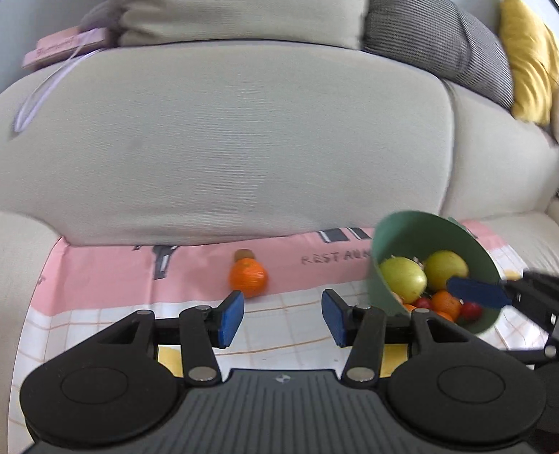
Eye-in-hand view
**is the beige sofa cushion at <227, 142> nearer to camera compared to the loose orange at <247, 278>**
No.

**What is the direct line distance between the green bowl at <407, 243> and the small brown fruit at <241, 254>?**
~23.5 centimeters

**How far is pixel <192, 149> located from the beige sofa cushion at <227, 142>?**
Looks like 4.8 centimeters.

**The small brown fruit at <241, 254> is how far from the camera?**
The depth is 33.6 centimeters.

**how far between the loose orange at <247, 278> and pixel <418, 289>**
approx 19.8 centimeters

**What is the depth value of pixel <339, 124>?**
It's roughly 37.2 centimeters from the lens.

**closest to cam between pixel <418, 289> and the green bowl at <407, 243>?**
Pixel <418, 289> is nearer.

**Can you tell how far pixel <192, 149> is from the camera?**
I'd estimate 33.9 centimeters.

